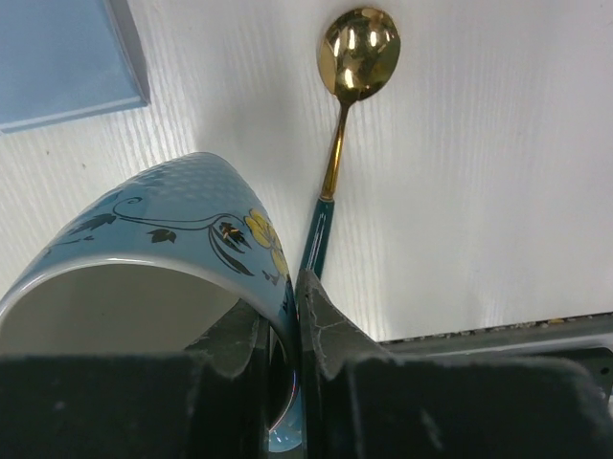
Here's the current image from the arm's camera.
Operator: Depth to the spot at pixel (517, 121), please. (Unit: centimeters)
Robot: 23.7
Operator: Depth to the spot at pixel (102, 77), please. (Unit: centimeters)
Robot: 20.8
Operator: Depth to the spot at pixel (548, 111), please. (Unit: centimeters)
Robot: 23.5
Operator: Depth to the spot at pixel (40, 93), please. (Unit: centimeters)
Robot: 21.0
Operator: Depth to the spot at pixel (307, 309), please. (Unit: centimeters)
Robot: 10.3
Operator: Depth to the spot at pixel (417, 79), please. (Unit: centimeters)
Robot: 22.4
